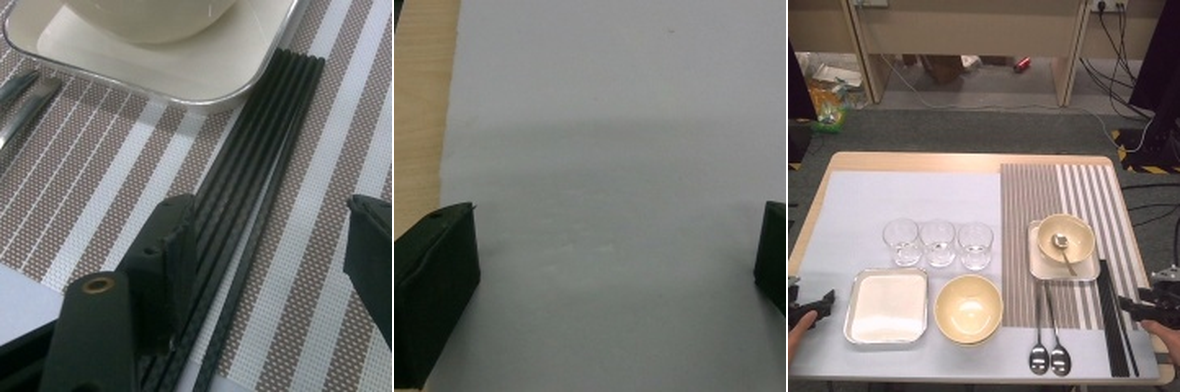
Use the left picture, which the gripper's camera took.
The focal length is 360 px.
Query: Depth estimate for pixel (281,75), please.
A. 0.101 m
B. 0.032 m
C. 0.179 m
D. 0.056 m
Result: C. 0.179 m
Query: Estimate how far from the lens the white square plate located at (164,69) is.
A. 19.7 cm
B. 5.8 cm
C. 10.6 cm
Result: A. 19.7 cm
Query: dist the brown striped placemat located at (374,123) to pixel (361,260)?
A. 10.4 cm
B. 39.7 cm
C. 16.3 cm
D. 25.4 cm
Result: A. 10.4 cm
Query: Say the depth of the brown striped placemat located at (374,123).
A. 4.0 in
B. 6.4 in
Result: B. 6.4 in
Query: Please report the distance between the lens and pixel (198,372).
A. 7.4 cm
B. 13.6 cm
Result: B. 13.6 cm
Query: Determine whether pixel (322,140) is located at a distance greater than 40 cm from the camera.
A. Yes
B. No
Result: B. No
